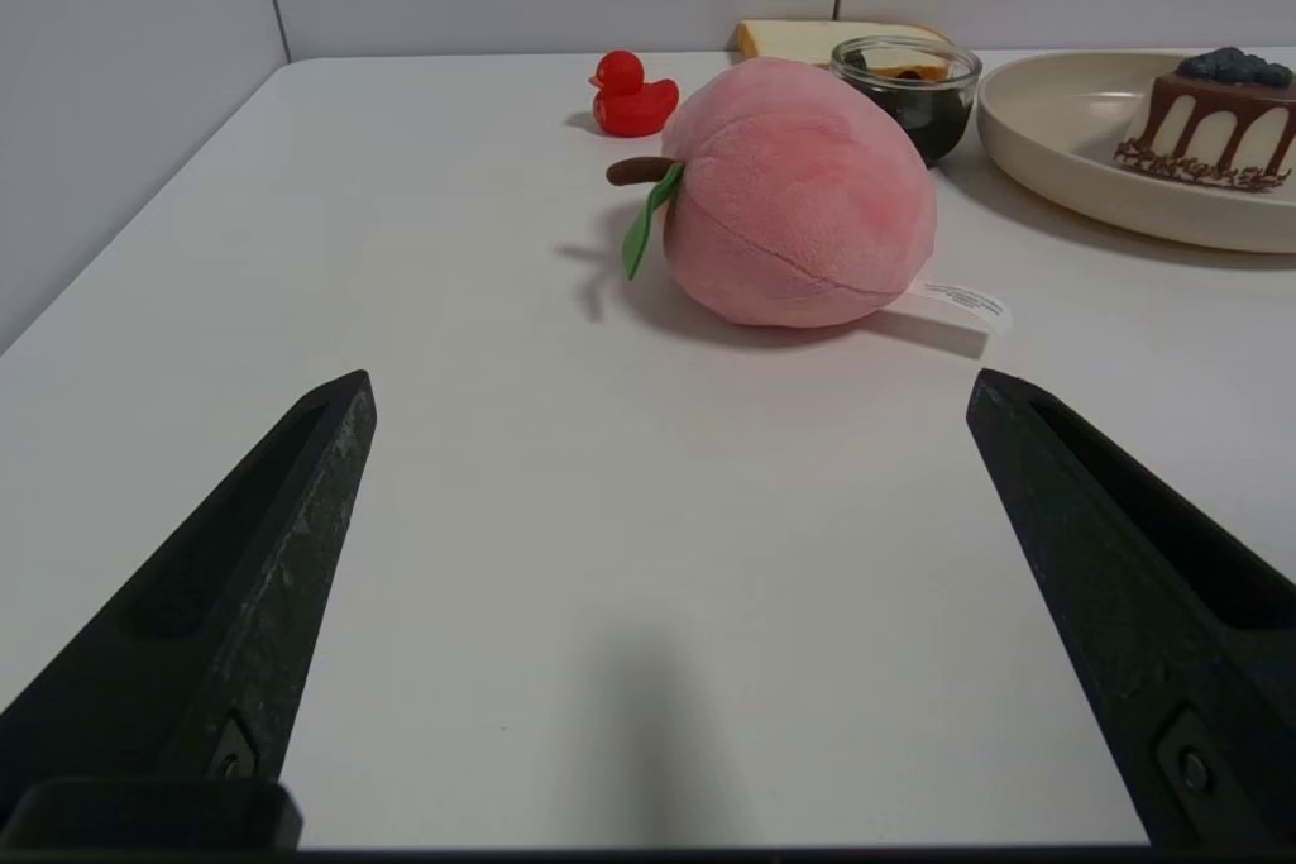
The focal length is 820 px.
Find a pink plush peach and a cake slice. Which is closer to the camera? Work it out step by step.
Pink plush peach: at (798, 235), depth ≈ 28.1 cm
Cake slice: at (1225, 115), depth ≈ 38.5 cm
Comparison: 28.1 < 38.5
Closer: pink plush peach
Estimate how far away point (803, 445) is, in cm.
27.6
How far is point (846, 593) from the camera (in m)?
0.23
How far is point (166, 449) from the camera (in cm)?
28.1
